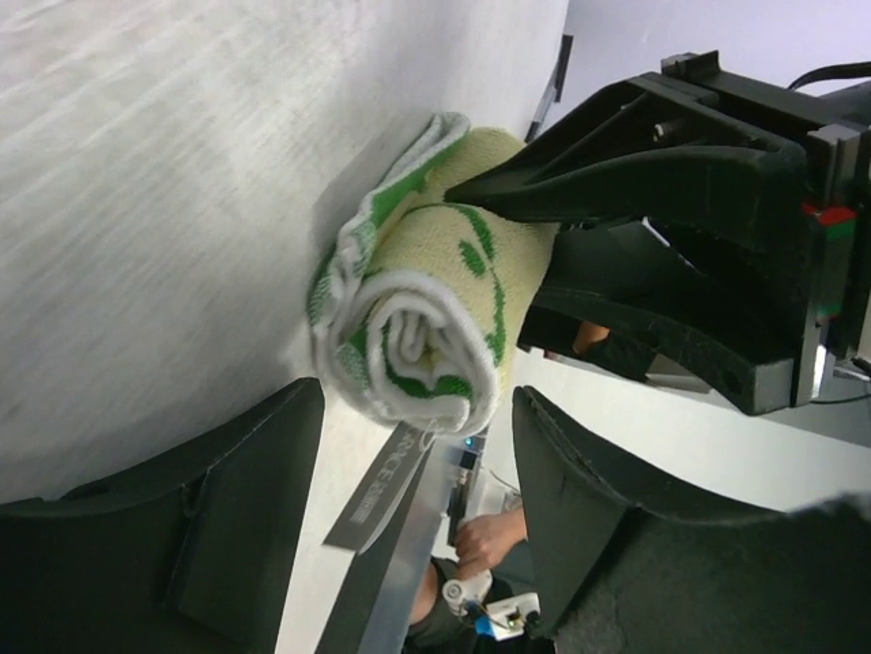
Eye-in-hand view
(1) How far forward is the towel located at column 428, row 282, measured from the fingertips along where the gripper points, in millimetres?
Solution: Something like 18 millimeters.
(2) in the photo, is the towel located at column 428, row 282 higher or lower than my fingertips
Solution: The towel located at column 428, row 282 is higher in the photo.
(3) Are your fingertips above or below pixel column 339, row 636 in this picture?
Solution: In the picture, the fingertips are above pixel column 339, row 636.
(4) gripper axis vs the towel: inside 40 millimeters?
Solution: Yes.
